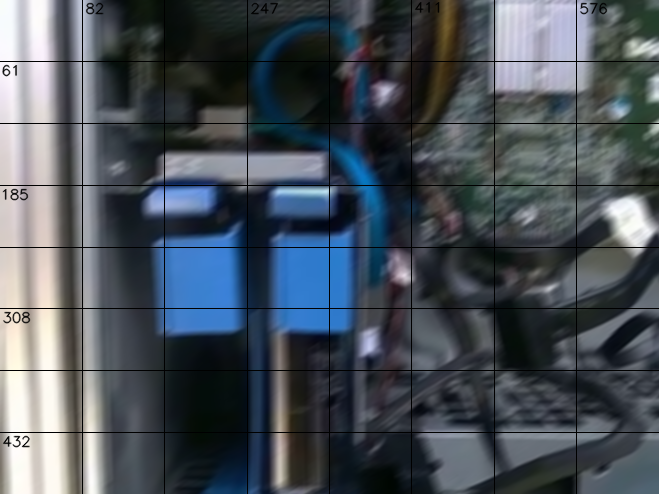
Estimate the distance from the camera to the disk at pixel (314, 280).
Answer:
174 millimeters from the camera.
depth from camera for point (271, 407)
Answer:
About 212 millimeters from the camera.
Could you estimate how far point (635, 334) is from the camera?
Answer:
It's about 276 millimeters away.
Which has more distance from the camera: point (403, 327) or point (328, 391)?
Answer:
Point (403, 327), by depth.
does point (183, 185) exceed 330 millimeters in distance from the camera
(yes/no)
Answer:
No.
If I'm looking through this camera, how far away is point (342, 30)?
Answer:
Close to 216 millimeters.
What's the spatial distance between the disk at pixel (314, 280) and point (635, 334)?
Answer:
I get 171 millimeters.
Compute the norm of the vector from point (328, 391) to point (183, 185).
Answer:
They're about 69 millimeters apart.
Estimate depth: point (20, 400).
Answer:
The depth is 336 millimeters.
